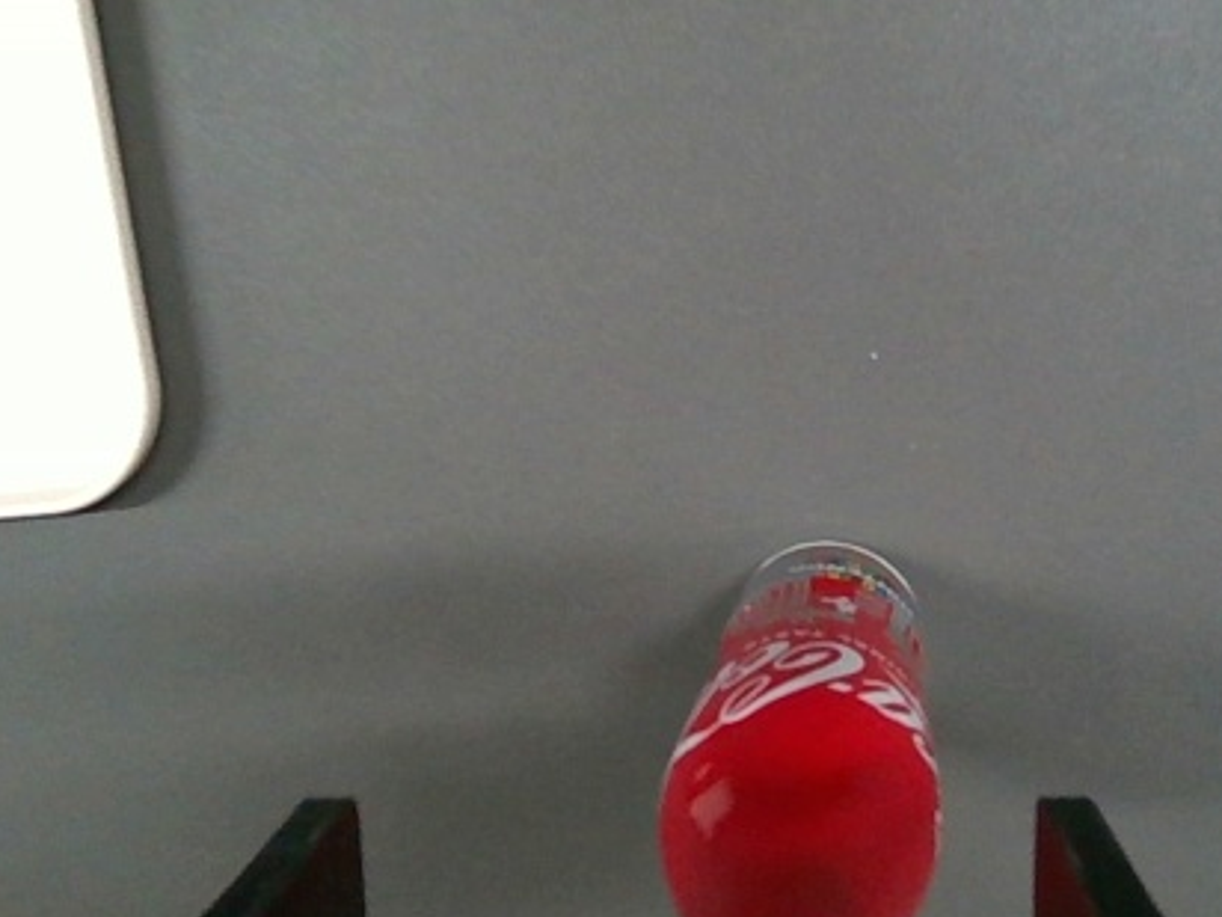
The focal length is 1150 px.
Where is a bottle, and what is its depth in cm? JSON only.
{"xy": [805, 823], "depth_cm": 17.2}
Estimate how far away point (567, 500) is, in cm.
30.7
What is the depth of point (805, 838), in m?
0.170
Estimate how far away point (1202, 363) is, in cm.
29.1
